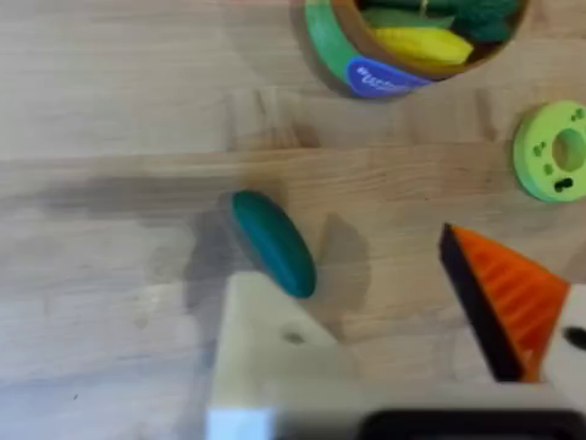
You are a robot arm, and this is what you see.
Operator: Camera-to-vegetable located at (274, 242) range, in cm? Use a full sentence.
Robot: The depth of the vegetable located at (274, 242) is 30.9 cm.
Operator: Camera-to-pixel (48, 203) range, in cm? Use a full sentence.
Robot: The depth of pixel (48, 203) is 29.6 cm.
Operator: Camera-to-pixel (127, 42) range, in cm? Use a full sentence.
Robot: The depth of pixel (127, 42) is 31.2 cm.
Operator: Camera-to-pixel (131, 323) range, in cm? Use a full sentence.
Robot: The depth of pixel (131, 323) is 31.0 cm.
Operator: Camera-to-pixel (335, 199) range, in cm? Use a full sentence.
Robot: The depth of pixel (335, 199) is 35.4 cm.
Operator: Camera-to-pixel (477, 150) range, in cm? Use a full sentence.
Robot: The depth of pixel (477, 150) is 39.2 cm.
